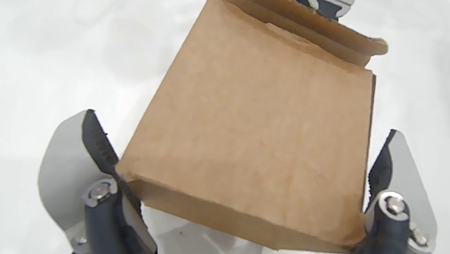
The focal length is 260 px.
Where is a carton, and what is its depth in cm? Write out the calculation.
Location: (257, 101)
Edge pixels: (166, 73), (366, 173)
Apparent size = √((366 − 166)² + (173 − 73)²) = 224 px
Actual size ≈ 8.2 cm
Distance from the camera = focal length × actual size ÷ apparent size = 260 × 8.2 ÷ 224 = 9.5 cm
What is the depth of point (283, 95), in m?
0.102
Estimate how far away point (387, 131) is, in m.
0.216
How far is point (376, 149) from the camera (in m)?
0.206
